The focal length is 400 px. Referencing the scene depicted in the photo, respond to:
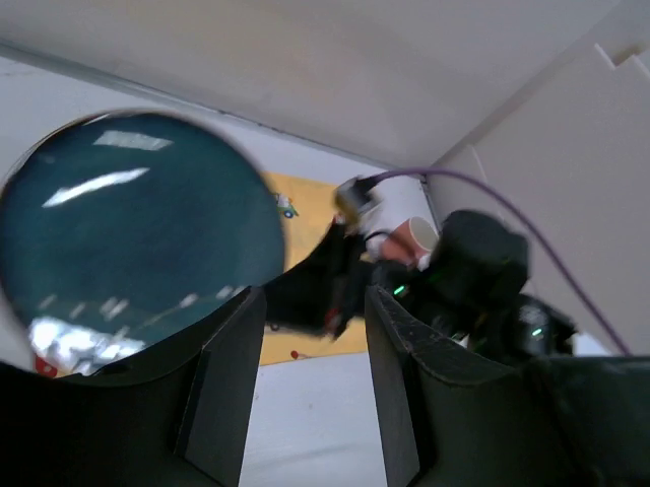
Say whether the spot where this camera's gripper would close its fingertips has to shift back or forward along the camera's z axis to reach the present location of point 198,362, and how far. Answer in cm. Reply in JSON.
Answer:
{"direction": "back", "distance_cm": 7.1}

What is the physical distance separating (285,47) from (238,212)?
1.509ft

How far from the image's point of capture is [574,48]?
825 millimetres

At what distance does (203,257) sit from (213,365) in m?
0.269

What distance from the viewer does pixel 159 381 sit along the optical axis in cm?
6.0

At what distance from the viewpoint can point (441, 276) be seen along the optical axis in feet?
1.006

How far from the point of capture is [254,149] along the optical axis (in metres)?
0.778

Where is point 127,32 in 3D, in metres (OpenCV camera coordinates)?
(-0.308, -0.332, 0.603)

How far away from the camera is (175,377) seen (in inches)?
2.60

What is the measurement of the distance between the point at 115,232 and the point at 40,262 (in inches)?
2.13

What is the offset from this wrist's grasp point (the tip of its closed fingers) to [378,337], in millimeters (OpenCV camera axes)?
(20, 8, -40)

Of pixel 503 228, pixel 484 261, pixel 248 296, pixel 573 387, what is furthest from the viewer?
pixel 503 228

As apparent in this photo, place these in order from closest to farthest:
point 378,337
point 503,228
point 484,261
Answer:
point 378,337, point 484,261, point 503,228

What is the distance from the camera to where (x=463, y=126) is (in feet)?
3.249

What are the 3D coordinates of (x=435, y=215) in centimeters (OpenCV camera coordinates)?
(29.1, -9.1, 107.8)

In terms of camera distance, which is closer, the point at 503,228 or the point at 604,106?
the point at 503,228

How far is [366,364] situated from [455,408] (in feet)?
2.253

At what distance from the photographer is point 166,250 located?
0.330 meters

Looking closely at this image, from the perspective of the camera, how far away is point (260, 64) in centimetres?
70.5

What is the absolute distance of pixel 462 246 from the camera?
28.6cm

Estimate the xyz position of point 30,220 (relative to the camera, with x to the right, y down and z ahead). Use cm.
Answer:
(-21.8, -2.1, 28.9)

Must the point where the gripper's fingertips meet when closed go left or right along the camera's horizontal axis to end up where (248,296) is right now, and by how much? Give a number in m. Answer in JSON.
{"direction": "left", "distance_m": 0.020}

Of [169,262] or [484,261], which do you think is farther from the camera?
[169,262]

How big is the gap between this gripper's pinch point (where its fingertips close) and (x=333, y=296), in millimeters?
182

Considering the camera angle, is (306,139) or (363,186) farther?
(306,139)

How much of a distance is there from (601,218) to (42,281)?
35.49 inches

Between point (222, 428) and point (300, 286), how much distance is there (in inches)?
10.08
